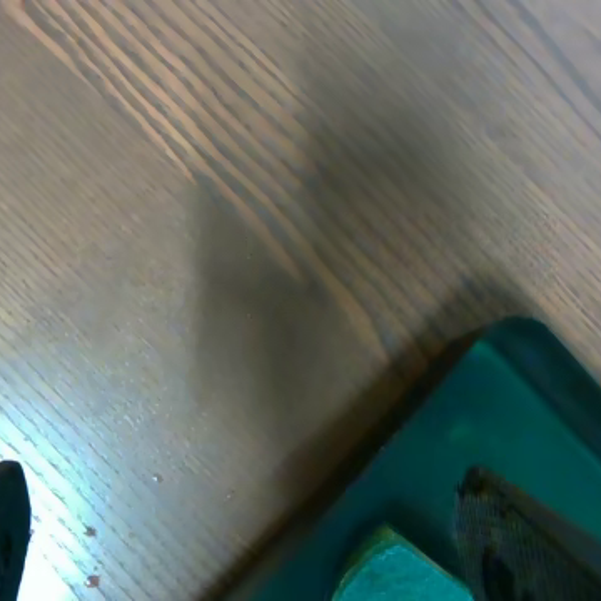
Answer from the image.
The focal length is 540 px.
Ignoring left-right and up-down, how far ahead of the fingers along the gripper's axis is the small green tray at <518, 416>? The small green tray at <518, 416> is 15.9 centimetres ahead.
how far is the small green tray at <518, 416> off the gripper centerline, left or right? From here, 14.6 centimetres right.
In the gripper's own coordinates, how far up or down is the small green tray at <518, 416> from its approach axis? The gripper's vertical error to the small green tray at <518, 416>, expressed in its own frame, is 10.8 centimetres down.
